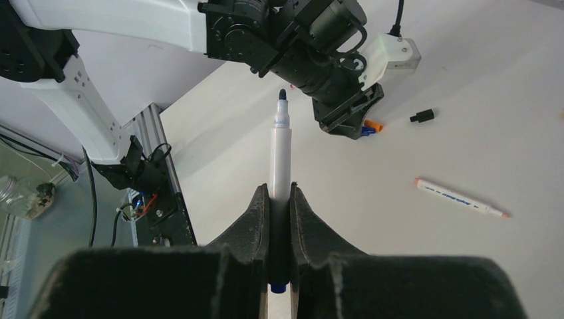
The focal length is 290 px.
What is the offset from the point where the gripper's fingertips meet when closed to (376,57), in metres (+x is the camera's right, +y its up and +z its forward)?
(0.111, 0.138, 0.189)

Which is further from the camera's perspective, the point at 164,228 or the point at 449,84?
the point at 164,228

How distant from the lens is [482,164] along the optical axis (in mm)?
378

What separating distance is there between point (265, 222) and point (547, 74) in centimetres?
50.4

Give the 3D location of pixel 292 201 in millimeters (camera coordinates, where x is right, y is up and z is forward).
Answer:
(3, -17, 118)

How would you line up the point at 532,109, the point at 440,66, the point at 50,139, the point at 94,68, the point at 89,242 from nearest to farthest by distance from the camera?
the point at 532,109 → the point at 440,66 → the point at 89,242 → the point at 94,68 → the point at 50,139

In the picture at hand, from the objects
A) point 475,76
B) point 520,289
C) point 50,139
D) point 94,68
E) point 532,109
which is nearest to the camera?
point 520,289

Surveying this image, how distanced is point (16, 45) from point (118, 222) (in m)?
0.436

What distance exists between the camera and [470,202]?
358mm

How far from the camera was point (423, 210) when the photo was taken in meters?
0.381

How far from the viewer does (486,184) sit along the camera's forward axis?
0.364 meters

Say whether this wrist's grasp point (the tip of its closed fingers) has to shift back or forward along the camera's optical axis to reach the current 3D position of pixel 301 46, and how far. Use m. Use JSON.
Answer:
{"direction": "forward", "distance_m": 0.174}

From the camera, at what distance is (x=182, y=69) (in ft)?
2.669

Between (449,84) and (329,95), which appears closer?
(329,95)

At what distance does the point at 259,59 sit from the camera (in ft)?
1.051

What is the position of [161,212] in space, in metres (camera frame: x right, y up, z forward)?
(-0.249, -0.108, 0.581)

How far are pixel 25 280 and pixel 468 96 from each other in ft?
3.288

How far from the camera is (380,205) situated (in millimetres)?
409

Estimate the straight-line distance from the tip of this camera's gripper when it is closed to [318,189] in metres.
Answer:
0.322

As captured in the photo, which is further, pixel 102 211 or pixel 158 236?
pixel 102 211

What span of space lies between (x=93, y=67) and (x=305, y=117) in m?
0.561

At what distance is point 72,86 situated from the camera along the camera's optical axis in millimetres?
374

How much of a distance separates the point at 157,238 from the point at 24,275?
0.420 meters

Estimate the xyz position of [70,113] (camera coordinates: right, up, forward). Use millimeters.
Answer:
(-304, 66, 402)

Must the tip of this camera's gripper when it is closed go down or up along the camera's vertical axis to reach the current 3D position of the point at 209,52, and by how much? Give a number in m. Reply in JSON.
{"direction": "up", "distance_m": 0.134}

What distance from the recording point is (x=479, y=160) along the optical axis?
0.382 m

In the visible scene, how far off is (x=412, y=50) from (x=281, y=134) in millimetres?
287
